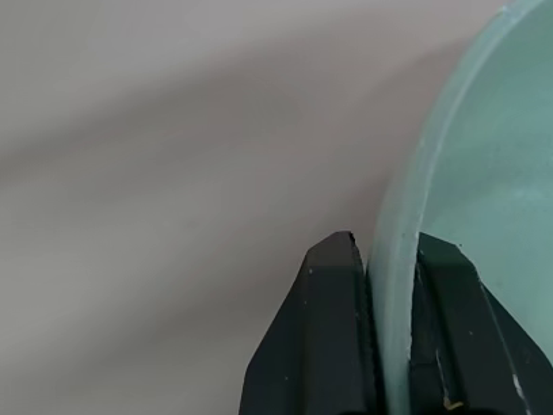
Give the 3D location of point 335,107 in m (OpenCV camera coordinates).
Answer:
(0.015, -0.025, 0.135)

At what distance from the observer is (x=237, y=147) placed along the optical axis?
0.415 feet

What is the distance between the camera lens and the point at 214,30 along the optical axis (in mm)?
134

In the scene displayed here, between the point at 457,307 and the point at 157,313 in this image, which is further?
the point at 157,313

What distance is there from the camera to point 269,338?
2.62 inches

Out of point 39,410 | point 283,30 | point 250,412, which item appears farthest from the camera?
point 283,30

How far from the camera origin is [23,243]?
0.111 metres

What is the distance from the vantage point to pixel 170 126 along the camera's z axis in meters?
0.125

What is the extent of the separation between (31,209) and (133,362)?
3.8cm

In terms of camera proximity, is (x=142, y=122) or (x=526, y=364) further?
(x=142, y=122)

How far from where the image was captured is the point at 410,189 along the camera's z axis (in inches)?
2.68

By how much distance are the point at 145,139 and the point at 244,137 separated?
0.022m

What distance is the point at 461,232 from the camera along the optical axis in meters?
0.112

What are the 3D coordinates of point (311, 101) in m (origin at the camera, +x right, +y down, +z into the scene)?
(0.009, -0.027, 0.134)

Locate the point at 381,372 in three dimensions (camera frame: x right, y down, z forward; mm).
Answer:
(13, 20, 65)

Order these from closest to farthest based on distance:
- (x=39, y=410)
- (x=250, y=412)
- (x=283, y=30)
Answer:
(x=250, y=412) < (x=39, y=410) < (x=283, y=30)

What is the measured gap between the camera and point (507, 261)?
0.382ft

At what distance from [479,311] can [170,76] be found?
92mm

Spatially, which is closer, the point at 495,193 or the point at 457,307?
the point at 457,307

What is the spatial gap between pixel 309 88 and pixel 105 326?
0.239ft

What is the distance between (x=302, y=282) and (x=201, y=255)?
0.163ft

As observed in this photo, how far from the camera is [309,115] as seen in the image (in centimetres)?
13.3
